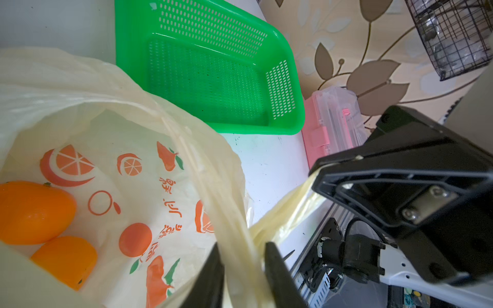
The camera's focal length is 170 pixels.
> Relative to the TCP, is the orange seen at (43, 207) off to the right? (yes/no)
No
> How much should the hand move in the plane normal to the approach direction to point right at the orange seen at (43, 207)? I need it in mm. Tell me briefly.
Move 227 mm to the left and 49 mm down.
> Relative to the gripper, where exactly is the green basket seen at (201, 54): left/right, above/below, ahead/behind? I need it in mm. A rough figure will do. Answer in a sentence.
The green basket is 106 mm to the left, 101 mm up and 404 mm forward.
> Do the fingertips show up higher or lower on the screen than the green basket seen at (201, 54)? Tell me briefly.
The fingertips are lower in the image.
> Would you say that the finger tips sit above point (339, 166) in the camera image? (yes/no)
No.
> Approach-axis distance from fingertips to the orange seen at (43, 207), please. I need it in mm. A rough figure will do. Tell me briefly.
Looks like 84 mm.
